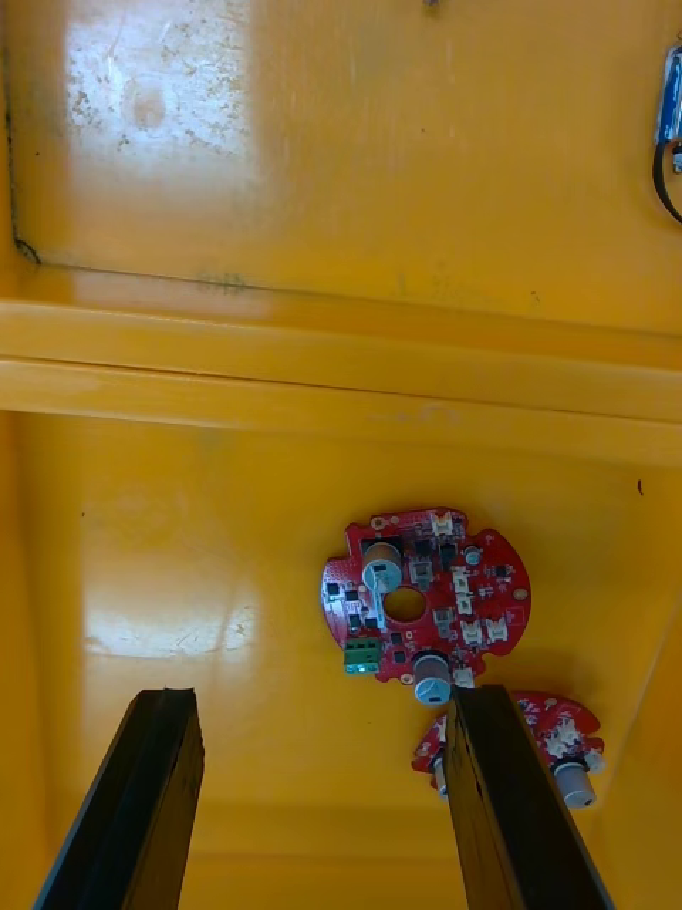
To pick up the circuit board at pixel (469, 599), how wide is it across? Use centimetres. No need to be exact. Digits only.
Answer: 9
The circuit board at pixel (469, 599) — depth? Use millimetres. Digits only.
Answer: 242
